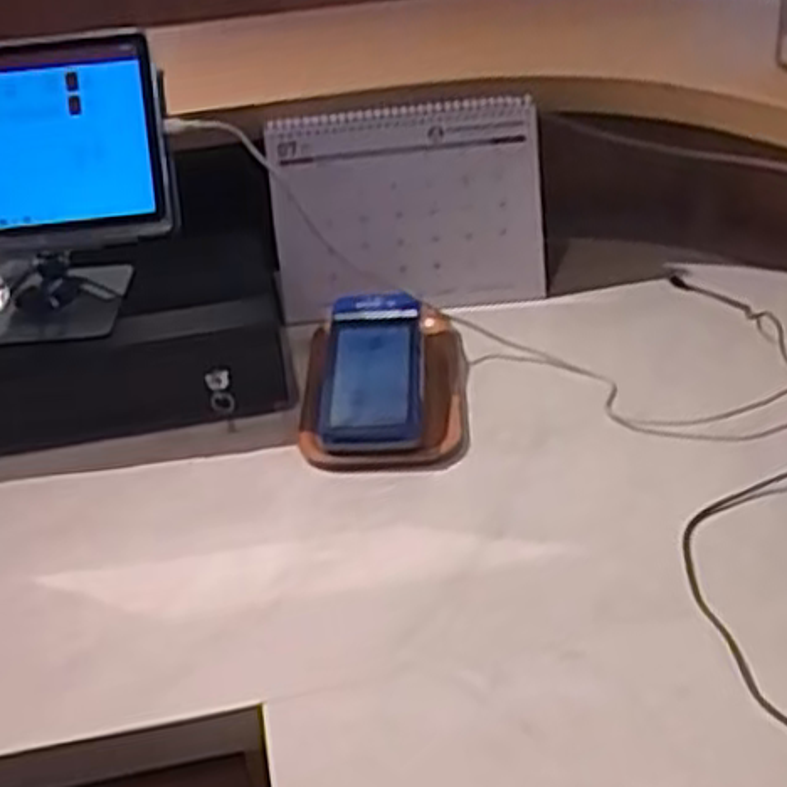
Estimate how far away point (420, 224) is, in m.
1.005
